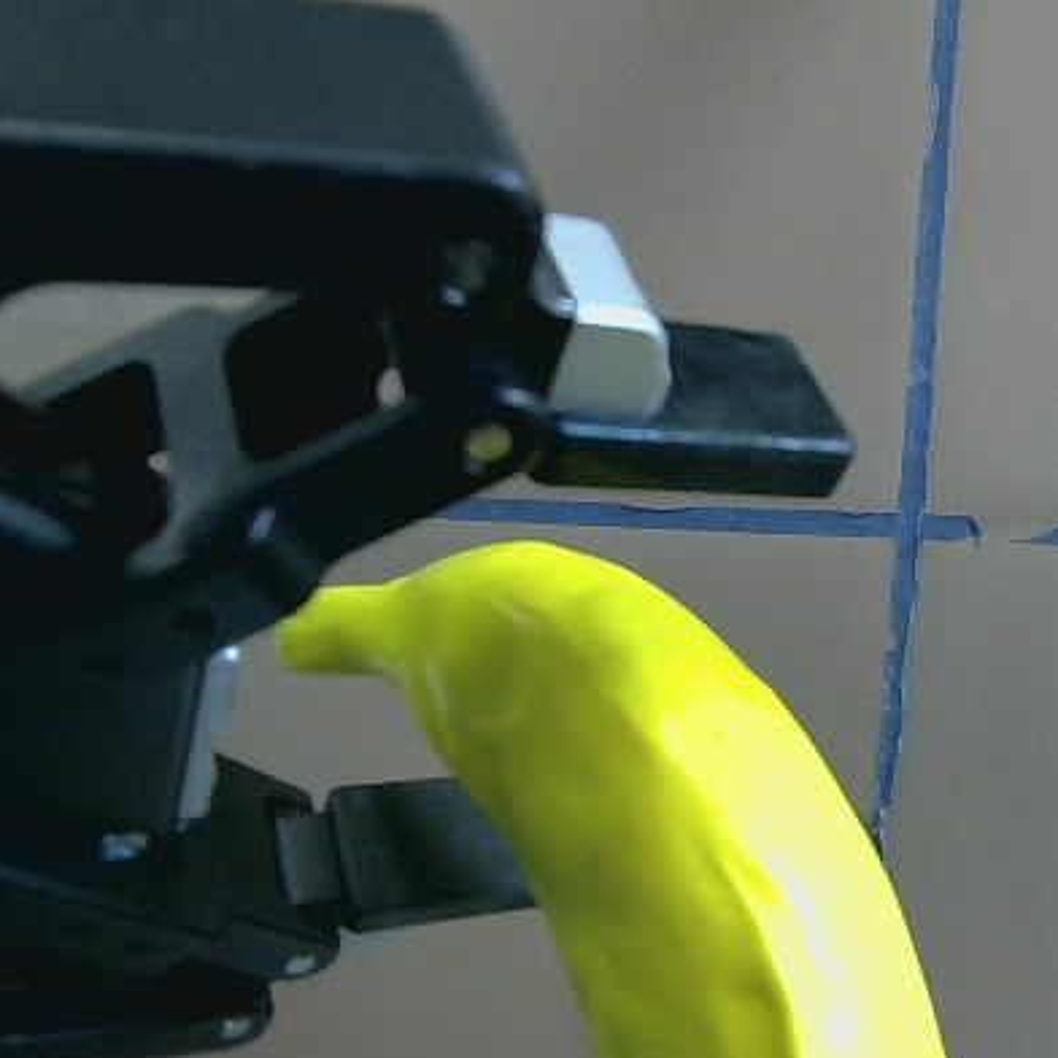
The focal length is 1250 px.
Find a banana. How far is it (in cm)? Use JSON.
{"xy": [713, 902], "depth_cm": 12.7}
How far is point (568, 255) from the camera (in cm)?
13.5
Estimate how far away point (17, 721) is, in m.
0.139
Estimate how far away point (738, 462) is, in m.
0.147
